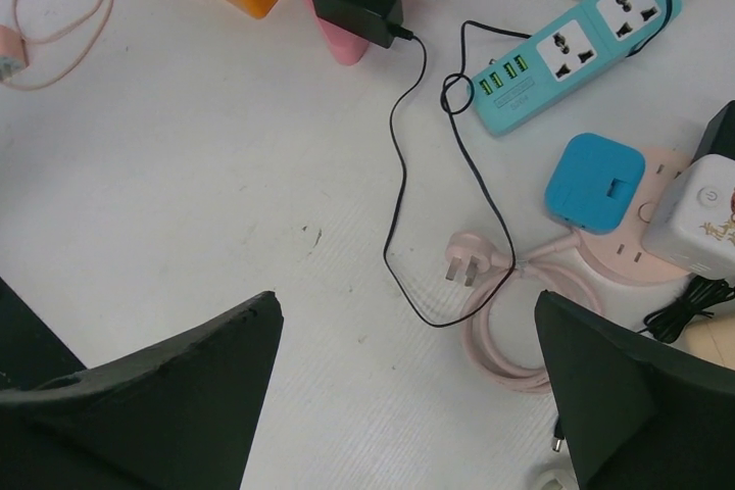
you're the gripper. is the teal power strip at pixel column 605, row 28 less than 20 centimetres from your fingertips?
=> no
